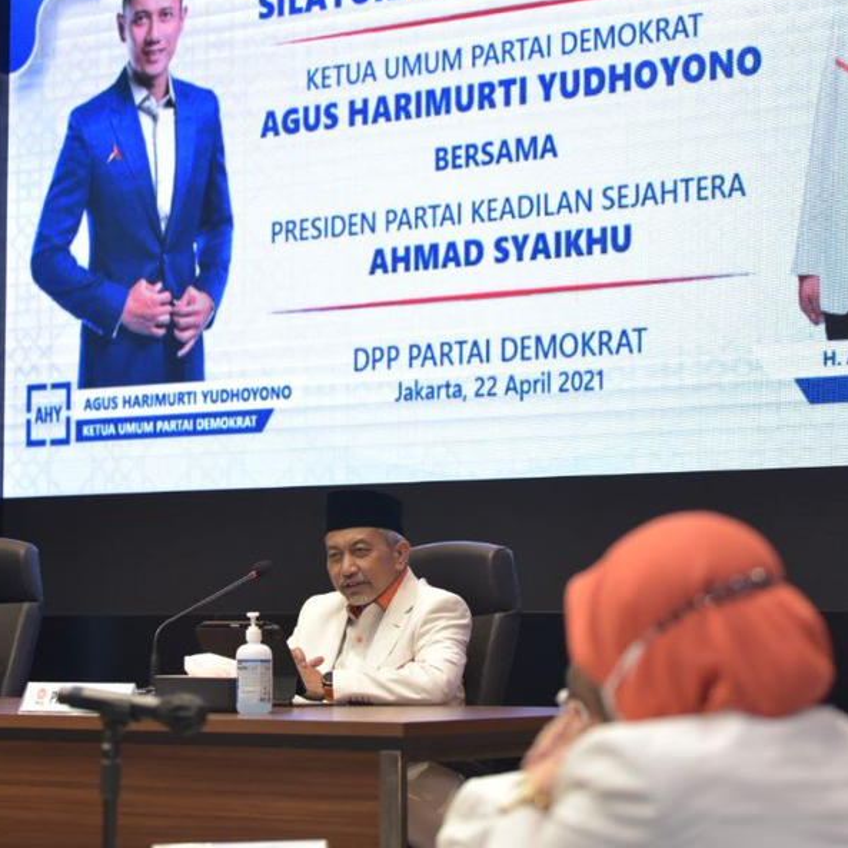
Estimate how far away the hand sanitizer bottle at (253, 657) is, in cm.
359.8
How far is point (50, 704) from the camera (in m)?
3.766
